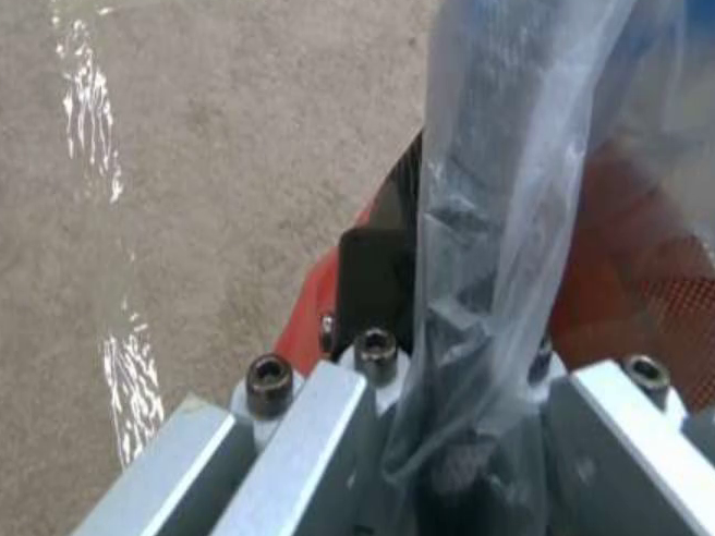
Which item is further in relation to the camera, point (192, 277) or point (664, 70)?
point (192, 277)

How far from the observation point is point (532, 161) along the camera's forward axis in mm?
89

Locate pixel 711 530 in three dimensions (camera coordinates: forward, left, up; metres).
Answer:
(0.062, -0.041, -0.023)

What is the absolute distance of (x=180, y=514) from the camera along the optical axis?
0.073 meters

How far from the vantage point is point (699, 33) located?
129 millimetres

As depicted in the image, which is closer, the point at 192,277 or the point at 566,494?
the point at 566,494

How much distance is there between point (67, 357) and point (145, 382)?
0.065 metres

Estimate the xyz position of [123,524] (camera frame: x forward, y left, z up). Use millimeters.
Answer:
(69, 29, -24)

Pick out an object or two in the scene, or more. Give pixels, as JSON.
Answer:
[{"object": "bin", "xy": [654, 284]}]

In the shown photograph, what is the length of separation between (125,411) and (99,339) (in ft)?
0.176

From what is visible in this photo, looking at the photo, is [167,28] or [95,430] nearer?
[95,430]

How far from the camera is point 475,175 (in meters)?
0.093

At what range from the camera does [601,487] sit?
0.263 feet

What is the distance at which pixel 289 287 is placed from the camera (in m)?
0.506

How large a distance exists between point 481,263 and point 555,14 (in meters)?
0.034

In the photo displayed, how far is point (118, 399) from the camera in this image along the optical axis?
44.7 cm

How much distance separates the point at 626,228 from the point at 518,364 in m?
0.085

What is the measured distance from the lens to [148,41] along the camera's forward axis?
0.575 meters
